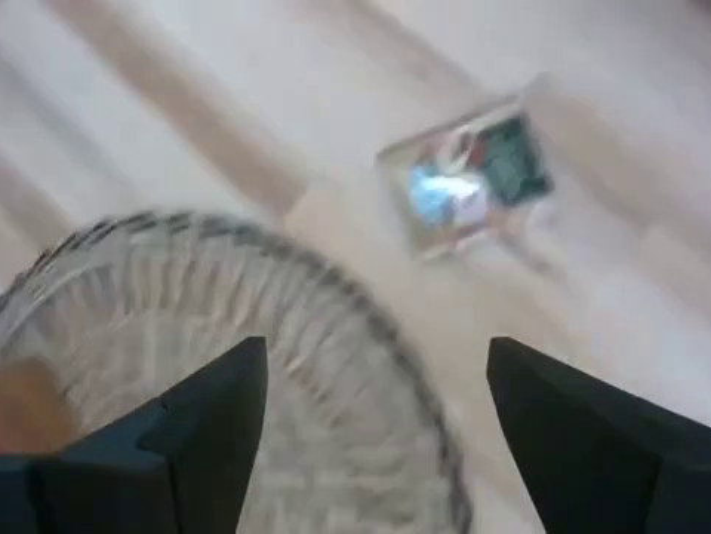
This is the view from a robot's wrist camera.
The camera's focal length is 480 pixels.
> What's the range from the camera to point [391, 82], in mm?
about 267mm
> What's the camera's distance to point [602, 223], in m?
about 0.244m
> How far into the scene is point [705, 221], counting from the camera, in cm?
about 23.4cm
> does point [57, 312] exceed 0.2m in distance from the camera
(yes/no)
yes
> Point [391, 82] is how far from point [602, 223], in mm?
about 132mm
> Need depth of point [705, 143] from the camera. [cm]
about 23.3cm
